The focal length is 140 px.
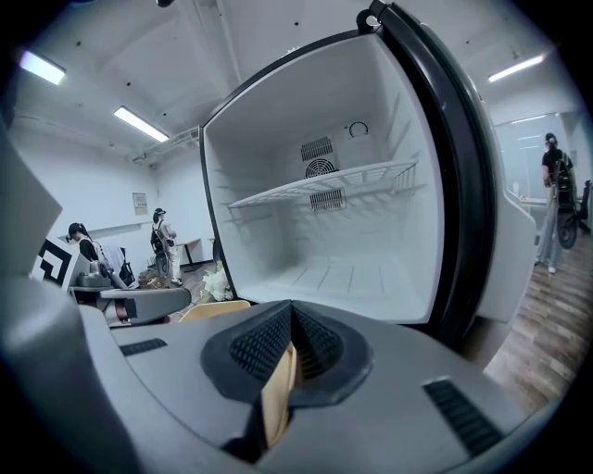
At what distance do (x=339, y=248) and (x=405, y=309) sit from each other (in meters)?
0.24

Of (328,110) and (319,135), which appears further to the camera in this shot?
(319,135)

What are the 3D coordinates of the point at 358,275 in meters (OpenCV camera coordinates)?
(0.146, 0.098, 0.297)

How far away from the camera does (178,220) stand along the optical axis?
322.9 cm

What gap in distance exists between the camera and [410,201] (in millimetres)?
184

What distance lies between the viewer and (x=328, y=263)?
0.39m

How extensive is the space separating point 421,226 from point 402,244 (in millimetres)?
126

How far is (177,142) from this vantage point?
93.97 inches

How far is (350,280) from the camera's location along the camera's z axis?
0.29m

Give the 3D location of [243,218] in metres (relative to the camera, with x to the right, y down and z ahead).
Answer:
(-0.131, -0.037, 0.345)

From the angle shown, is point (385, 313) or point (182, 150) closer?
point (385, 313)

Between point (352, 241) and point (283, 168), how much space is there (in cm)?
29.9

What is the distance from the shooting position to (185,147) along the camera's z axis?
9.652ft

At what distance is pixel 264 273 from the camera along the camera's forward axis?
38.9cm

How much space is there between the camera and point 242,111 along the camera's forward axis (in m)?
0.23

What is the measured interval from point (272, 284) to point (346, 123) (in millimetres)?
458

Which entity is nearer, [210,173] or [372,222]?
[210,173]

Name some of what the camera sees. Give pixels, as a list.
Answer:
- tan strip (276, 393)
- wire shelf (324, 184)
